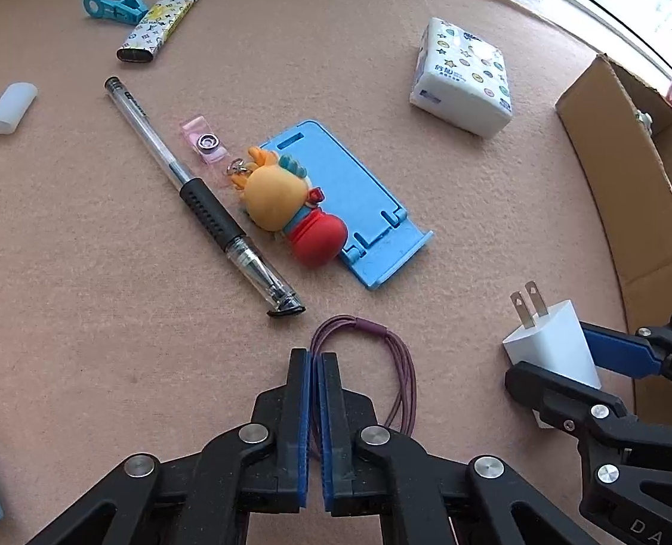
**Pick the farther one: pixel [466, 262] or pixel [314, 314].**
Pixel [466, 262].

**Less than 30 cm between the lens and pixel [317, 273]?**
Yes.

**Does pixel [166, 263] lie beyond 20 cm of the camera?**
No.

